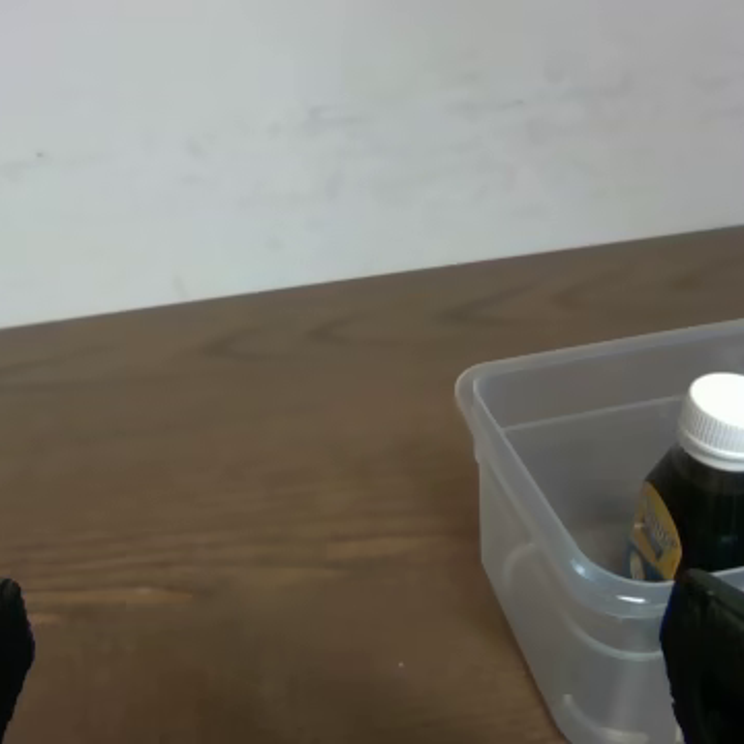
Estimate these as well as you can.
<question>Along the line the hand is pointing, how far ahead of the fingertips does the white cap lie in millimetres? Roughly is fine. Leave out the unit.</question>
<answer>112</answer>
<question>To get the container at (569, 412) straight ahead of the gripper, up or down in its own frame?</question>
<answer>down</answer>
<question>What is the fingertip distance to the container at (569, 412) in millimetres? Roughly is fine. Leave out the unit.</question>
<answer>231</answer>
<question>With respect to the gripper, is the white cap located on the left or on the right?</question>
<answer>right</answer>
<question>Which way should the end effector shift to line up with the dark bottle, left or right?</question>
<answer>right</answer>
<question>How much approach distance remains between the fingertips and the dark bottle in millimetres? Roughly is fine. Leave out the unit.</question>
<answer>112</answer>
